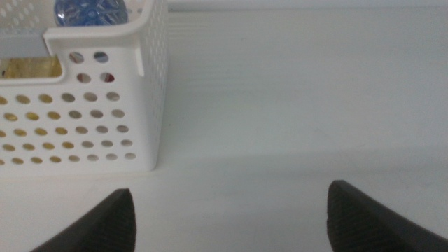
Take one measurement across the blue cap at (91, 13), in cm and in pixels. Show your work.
True size ≈ 6.9 cm
Edge pixels: (54, 13), (127, 13)
Apparent size = 127 - 54 = 73 px
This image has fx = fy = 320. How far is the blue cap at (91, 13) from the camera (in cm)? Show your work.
Depth = focal length * true size / apparent size = 320 * 6.9 / 73 = 30.2 cm
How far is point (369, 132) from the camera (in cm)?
32.7
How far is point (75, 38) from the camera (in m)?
0.184
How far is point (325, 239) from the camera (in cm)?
23.7
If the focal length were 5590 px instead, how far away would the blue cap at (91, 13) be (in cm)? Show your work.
Depth = focal length * true size / apparent size = 5590 * 6.9 / 73 = 528.4 cm
